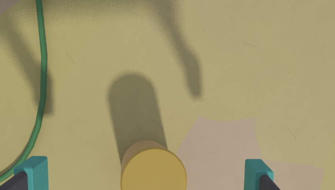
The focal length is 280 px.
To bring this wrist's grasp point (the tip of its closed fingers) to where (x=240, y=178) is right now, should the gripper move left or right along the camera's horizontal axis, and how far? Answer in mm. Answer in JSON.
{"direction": "right", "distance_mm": 62}

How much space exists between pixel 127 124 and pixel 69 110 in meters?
0.040

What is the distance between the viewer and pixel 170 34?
7.84 inches

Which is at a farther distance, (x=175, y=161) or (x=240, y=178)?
(x=240, y=178)

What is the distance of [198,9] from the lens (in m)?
0.204

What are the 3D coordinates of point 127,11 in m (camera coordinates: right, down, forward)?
(-0.028, -0.059, 0.196)

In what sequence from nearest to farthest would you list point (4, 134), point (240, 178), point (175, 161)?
point (175, 161) < point (4, 134) < point (240, 178)

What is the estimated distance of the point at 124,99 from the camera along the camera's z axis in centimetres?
19.0

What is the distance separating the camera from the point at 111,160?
0.607 feet

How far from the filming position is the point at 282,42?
212 mm

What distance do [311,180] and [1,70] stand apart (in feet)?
0.751

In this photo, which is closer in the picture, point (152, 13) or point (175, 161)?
point (175, 161)

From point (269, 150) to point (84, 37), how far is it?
0.504 feet

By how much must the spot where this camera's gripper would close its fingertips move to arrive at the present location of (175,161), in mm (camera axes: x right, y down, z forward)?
(14, -7, 5)

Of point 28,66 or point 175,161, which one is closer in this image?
point 175,161

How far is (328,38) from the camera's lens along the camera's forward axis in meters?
0.218

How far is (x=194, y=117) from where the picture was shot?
0.196 m

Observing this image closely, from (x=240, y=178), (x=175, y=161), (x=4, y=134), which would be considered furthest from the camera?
(x=240, y=178)

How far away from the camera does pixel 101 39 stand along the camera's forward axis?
19.1 centimetres

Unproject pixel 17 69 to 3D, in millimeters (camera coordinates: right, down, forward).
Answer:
(-98, -17, 182)

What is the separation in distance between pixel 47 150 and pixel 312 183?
189 millimetres

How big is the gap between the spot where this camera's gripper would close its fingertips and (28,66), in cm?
11.2

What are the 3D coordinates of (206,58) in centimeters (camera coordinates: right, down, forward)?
(2.9, -2.7, 20.2)

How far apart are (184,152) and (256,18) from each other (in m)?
0.114

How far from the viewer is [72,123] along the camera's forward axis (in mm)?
183

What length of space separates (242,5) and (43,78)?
0.496 ft
